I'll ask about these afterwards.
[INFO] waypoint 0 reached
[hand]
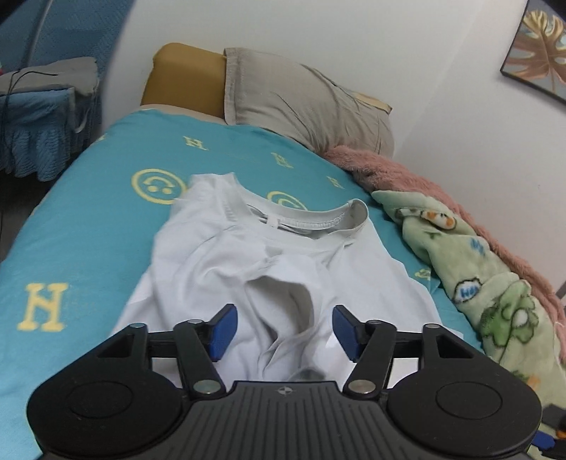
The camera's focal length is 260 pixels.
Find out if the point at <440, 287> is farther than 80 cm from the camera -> nope
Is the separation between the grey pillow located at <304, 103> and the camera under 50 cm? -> nope
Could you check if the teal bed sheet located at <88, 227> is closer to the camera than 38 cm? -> yep
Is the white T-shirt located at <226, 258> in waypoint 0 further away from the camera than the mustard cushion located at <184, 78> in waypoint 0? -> nope
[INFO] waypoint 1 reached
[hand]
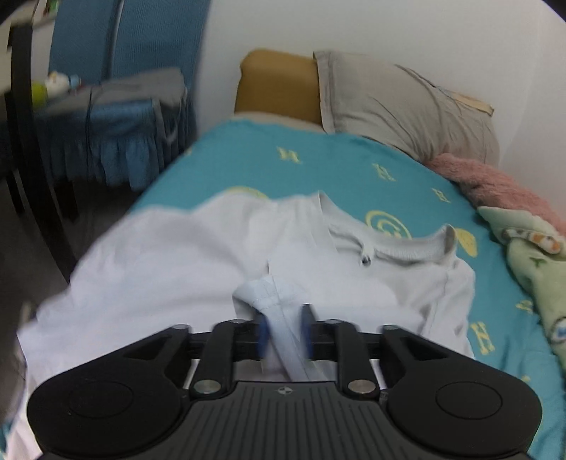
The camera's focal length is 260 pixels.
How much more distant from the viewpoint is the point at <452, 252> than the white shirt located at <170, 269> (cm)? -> Just about 5.7 cm.
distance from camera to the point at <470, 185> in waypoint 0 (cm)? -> I'd say 81.0 cm.
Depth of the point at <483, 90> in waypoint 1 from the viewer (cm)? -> Somewhere near 66.0 cm.
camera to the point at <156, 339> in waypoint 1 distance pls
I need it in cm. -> It's 8.0 cm away.
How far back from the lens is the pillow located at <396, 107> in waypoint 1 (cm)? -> 59.3 cm.
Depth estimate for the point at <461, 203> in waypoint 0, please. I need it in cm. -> About 84.4 cm from the camera.
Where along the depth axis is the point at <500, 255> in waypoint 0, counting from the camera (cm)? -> 51.7 cm.
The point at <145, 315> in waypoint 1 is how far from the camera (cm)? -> Maybe 18.5 cm.
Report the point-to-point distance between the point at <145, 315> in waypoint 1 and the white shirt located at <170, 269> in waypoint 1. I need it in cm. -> Approximately 4.9 cm.
